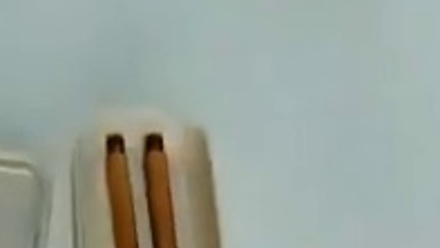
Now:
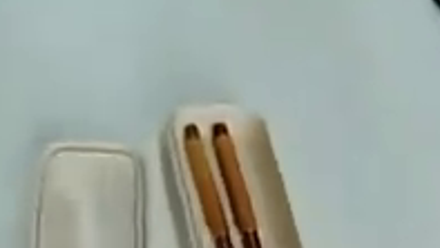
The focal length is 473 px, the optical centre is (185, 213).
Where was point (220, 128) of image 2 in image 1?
[153, 140]
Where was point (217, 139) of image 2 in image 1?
[149, 154]
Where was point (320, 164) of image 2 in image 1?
[289, 191]
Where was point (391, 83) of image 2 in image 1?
[401, 92]
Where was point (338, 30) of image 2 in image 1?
[341, 20]
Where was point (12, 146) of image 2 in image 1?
out of view
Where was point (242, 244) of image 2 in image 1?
out of view
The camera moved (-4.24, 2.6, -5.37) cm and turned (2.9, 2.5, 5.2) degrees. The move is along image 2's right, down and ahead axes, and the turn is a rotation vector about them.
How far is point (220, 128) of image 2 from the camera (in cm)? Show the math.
In image 1: (153, 140)
Lens distortion: small
With the camera's turn undone = (153, 140) rotated by (-2.9, -2.5, -5.2) degrees = (127, 168)
Shift in x = 127 - 220 = -93 px
Pixels from centre = 127 - 185 = -58 px
Depth = (focal length * move right - pixels from centre * move ahead) / shift = (473 * (-4.24) - (-58) * (-5.37)) / (-93) = (-2005.52 - 311.46) / (-93) = -2316.98 / (-93) = 24.9 cm
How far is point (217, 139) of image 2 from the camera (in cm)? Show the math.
In image 1: (149, 154)
Lens distortion: small
With the camera's turn undone = (149, 154) rotated by (-2.9, -2.5, -5.2) degrees = (124, 182)
Shift in x = 124 - 217 = -93 px
Pixels from centre = 124 - 185 = -61 px
Depth = (focal length * move right - pixels from centre * move ahead) / shift = (473 * (-4.24) - (-61) * (-5.37)) / (-93) = (-2005.52 - 327.57) / (-93) = -2333.09 / (-93) = 25.1 cm
